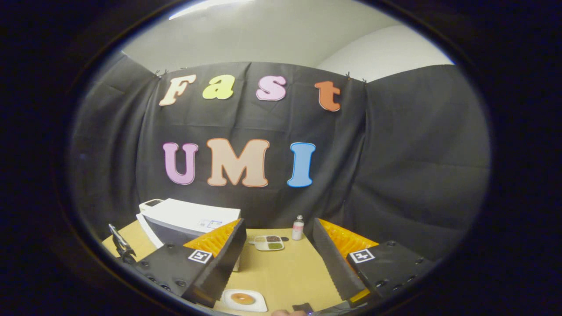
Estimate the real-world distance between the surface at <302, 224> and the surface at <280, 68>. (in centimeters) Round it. approximately 120 centimeters
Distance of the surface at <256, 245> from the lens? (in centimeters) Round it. approximately 61 centimeters
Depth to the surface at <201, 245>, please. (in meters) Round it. approximately 0.08 meters
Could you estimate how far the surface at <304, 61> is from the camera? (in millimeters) approximately 1803 millimeters
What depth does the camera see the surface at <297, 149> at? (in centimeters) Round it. approximately 86 centimeters
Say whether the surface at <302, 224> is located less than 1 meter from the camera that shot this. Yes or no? yes
